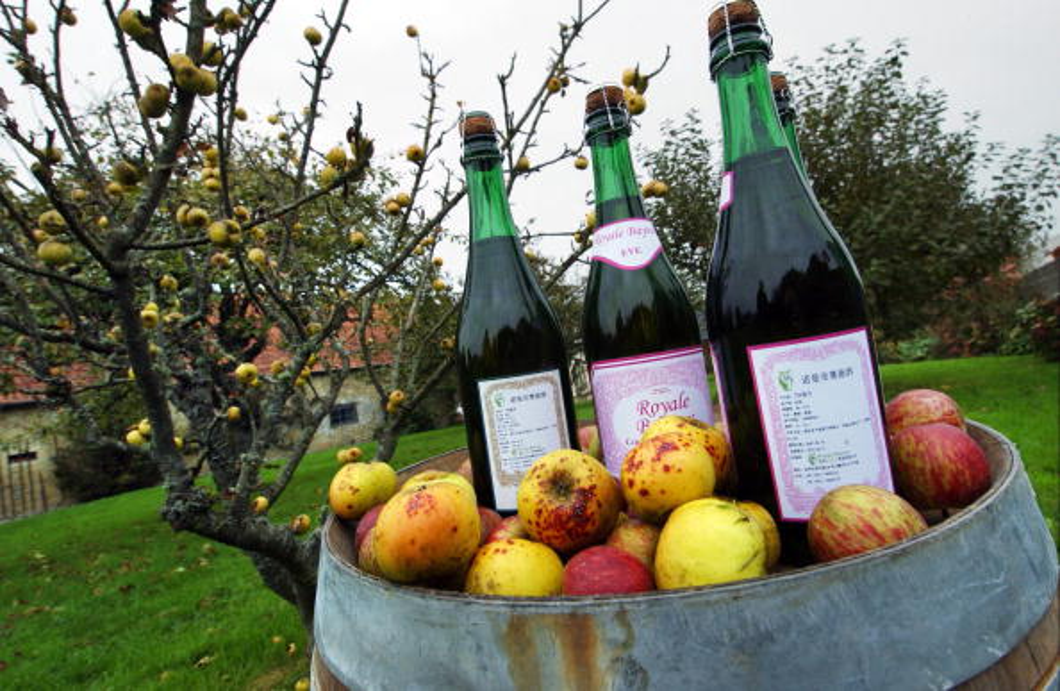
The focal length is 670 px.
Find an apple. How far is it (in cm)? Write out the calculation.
Pixel: (861, 522)
Endpoints: (807, 531), (923, 516)
Apparent size = √((923 − 807)² + (531 − 516)²) = 117 px
Real size ≈ 7.8 cm
Distance = focal length × real size ÷ apparent size = 670 × 7.8 ÷ 117 = 44.7 cm
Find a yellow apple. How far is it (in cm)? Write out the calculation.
Pixel: (709, 545)
Endpoints: (655, 556), (762, 536)
Apparent size = √((762 − 655)² + (556 − 536)²) = 109 px
Real size ≈ 7.1 cm
Distance = focal length × real size ÷ apparent size = 670 × 7.1 ÷ 109 = 43.6 cm
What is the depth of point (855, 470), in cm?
50.6
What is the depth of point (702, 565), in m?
0.425
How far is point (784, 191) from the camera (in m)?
0.637
